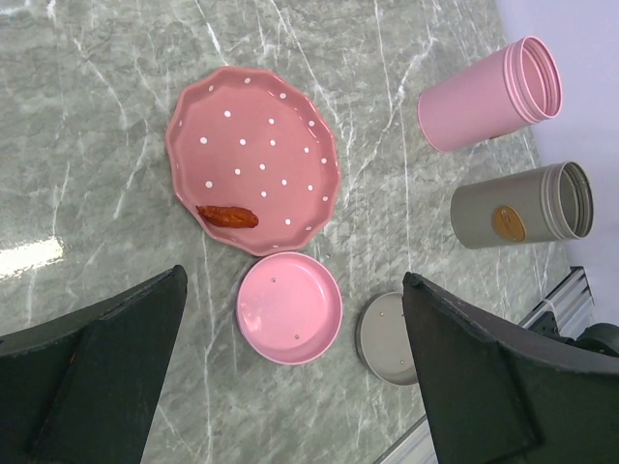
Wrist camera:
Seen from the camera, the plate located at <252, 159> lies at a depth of 39.8 cm.
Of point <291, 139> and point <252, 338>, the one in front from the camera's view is point <252, 338>.
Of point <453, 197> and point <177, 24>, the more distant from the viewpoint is point <453, 197>.
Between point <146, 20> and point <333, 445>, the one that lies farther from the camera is point <333, 445>.
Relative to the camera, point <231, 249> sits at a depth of 38.4 cm.
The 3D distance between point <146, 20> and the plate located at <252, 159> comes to 16.6 cm.
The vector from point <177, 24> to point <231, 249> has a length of 23.4 cm.
